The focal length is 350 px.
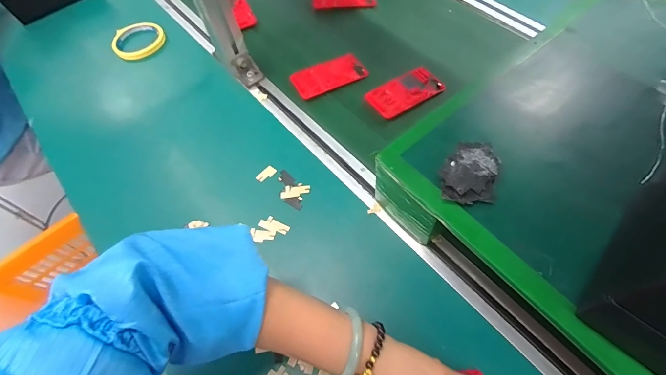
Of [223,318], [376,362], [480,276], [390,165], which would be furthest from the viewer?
[480,276]

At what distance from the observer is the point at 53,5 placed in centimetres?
73.3

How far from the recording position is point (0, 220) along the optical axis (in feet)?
5.499

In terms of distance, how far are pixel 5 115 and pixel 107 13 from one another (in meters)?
0.327

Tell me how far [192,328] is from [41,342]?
0.087 meters

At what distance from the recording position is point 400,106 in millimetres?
546

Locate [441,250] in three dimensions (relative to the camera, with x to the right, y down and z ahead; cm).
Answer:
(13.7, 7.8, 42.7)

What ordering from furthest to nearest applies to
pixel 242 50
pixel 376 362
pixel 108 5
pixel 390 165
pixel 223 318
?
pixel 108 5 → pixel 242 50 → pixel 390 165 → pixel 376 362 → pixel 223 318

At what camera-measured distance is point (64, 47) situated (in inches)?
27.81

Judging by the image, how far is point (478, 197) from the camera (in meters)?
0.334

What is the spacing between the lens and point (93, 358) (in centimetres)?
22.6

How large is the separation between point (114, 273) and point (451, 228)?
0.284 metres

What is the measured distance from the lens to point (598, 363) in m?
0.265

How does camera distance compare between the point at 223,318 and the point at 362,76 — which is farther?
the point at 362,76

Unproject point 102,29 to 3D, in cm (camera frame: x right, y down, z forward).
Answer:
(-45.6, -31.7, 71.3)

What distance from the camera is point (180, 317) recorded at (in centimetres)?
27.1

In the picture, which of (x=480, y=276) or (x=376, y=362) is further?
(x=480, y=276)

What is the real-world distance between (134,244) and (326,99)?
372 mm

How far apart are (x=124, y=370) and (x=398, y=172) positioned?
0.277 metres

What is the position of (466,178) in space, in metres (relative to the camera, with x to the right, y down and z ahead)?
(0.133, -0.009, 0.336)

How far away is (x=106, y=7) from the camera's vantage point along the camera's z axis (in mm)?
747

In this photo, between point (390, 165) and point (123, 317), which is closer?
point (123, 317)

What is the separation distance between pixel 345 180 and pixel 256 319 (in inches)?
9.52
